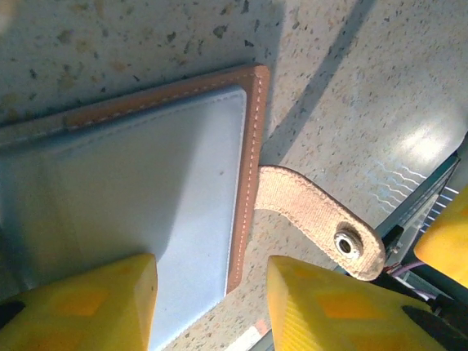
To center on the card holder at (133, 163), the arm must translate left.
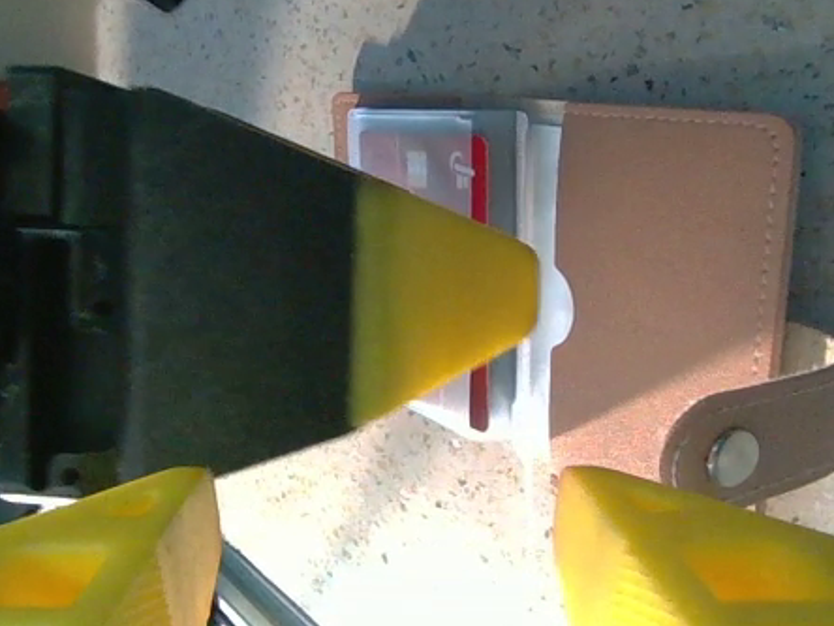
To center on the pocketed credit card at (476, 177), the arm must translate right.
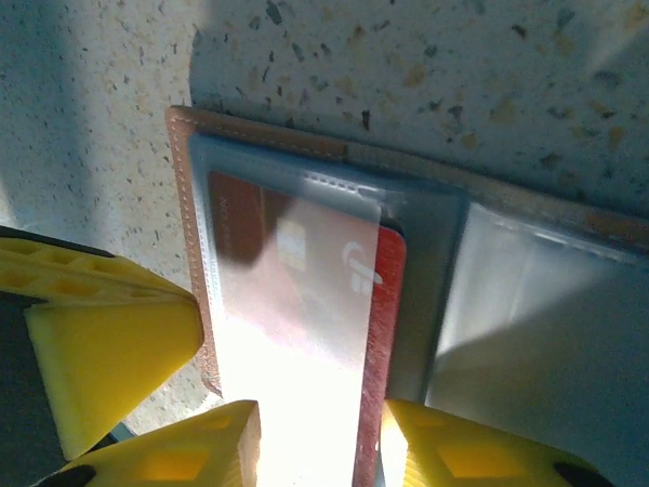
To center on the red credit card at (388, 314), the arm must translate right.
